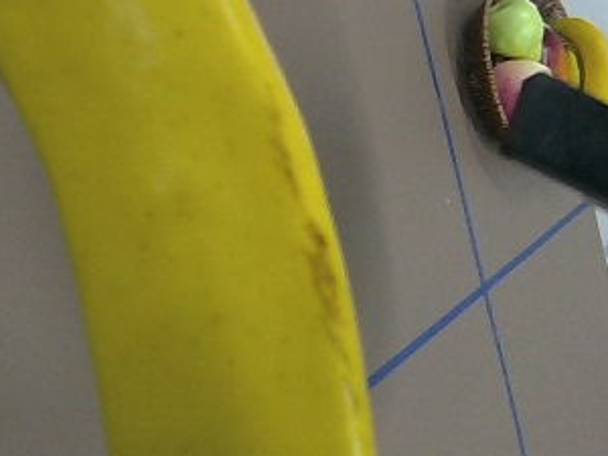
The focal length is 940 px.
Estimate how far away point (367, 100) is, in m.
0.903
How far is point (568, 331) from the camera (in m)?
1.179
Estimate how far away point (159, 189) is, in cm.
12.9
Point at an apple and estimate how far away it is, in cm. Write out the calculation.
Pixel: (515, 21)
Edges: (489, 28), (544, 28)
Apparent size = 544 - 489 = 55 px
Real size ≈ 6.3 cm
Distance from the camera = focal length × real size / apparent size = 940 × 6.3 / 55 = 107.7 cm
